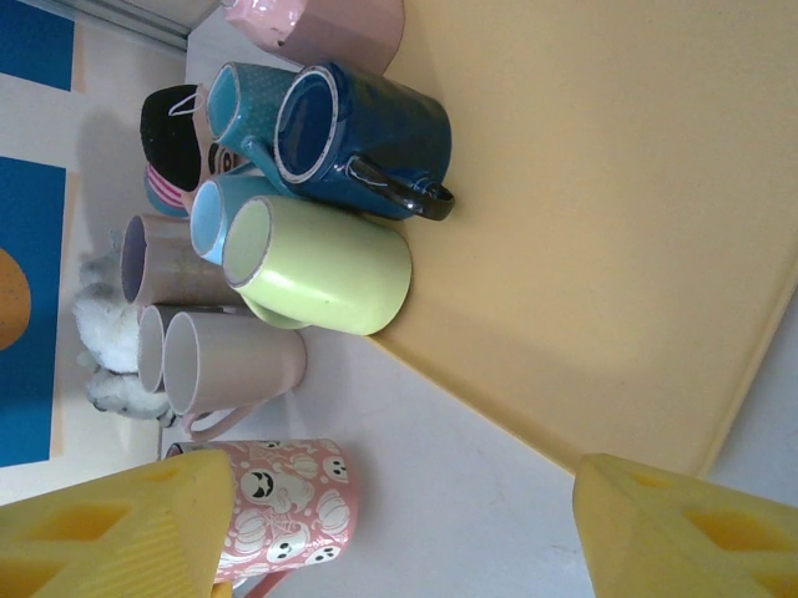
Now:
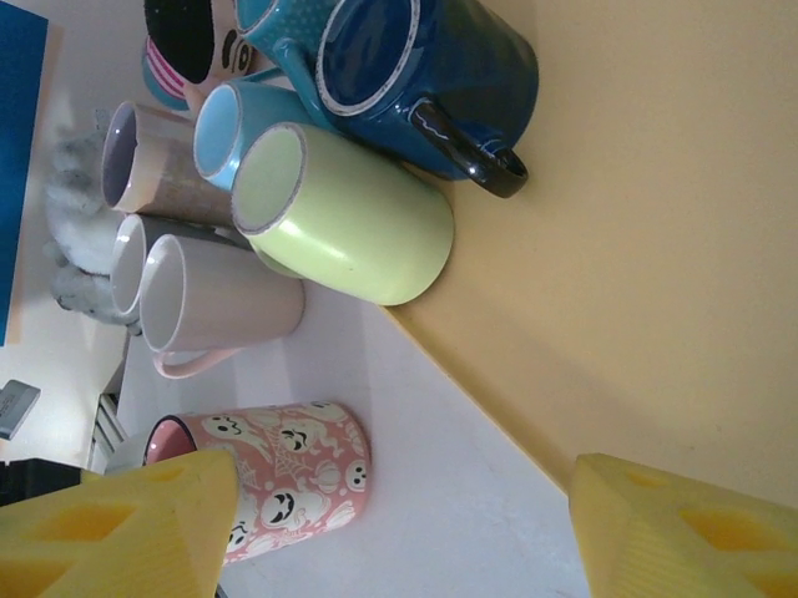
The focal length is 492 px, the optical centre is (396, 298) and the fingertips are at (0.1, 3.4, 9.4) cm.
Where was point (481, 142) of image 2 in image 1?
[413, 182]
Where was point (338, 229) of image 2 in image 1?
[309, 270]
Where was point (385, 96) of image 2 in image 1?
[325, 160]
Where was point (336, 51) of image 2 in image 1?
[285, 137]
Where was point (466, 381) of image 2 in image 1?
[443, 381]
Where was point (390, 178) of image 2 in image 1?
[346, 224]
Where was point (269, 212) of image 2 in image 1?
[251, 265]
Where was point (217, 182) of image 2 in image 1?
[212, 257]
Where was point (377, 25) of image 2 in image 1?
[309, 112]
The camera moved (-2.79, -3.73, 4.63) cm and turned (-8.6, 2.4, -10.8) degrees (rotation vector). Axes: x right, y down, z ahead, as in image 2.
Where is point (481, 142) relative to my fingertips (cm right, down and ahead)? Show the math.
Same point in image 1: (413, 182)
Lens distortion: small
Without the rotation = (413, 182) rotated by (8.6, -2.4, 10.8) degrees = (422, 105)
Parallax in x = 422 − 481 = -59 px
Pixels from centre = 422 − 396 = 26 px
Depth = (focal length × move right − pixels from centre × move ahead) ÷ parallax = (492 × (-2.79) − 26 × 4.63) ÷ (-59) = (-1372.68 − 120.38) ÷ (-59) = -1493.06 ÷ (-59) = 25.3 cm
Right of the camera = (x − centre x) × depth ÷ focal length = (481 − 396) × 25.3 ÷ 492 = 4.4 cm
Down from the camera = (y − centre y) × depth ÷ focal length = (142 − 298) × 25.3 ÷ 492 = -8.0 cm
Offset = (right, down, depth) − fingertips = (4.4, -8.0, 25.3) − (0.1, 3.4, 9.4) = (4.3, -11.4, 15.9) cm
Would closing now pinch that exact spot? no
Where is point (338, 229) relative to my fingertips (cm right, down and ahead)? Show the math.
Same point in image 1: (309, 270)
Lens distortion: small
Without the rotation = (309, 270) rotated by (8.6, -2.4, 10.8) degrees = (300, 176)
Parallax in y = 176 − 229 = -53 px
Pixels from centre = 176 − 298 = -122 px
Depth = (focal length × move down − pixels from centre × move ahead) ÷ parallax = (492 × (-3.73) − (-122) × 4.63) ÷ (-53) = (-1835.16 − (-564.86)) ÷ (-53) = -1270.3 ÷ (-53) = 24.0 cm
Right of the camera = (x − centre x) × depth ÷ focal length = (338 − 396) × 24.0 ÷ 492 = -2.8 cm
Down from the camera = (y − centre y) × depth ÷ focal length = (229 − 298) × 24.0 ÷ 492 = -3.4 cm
Offset = (right, down, depth) − fingertips = (-2.8, -3.4, 24.0) − (0.1, 3.4, 9.4) = (-2.9, -6.8, 14.6) cm
Would closing now pinch that exact spot? no
